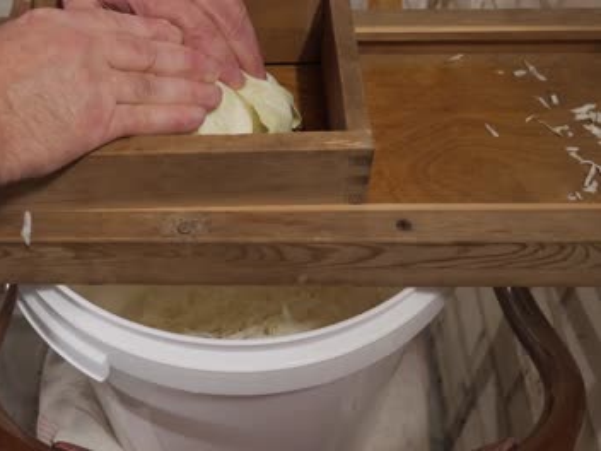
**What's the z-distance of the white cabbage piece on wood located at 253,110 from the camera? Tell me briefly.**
Approximately 32 inches.

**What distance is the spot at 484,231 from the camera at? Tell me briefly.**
Roughly 30 inches.

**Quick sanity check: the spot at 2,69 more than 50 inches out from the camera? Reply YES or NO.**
NO.

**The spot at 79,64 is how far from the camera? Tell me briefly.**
Around 29 inches.

